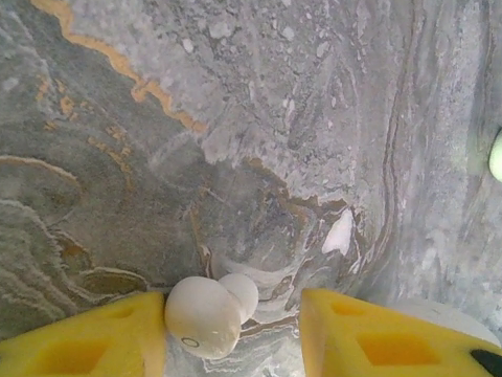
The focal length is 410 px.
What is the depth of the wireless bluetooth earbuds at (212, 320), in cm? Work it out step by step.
Real size ≈ 1.8 cm
Edges: (212, 279), (212, 358)
Apparent size = 358 - 279 = 79 px
Distance = focal length * real size / apparent size = 410 * 1.8 / 79 = 9.3 cm
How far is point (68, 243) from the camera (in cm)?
7.3
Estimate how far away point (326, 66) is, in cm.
11.5
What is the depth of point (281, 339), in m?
0.141
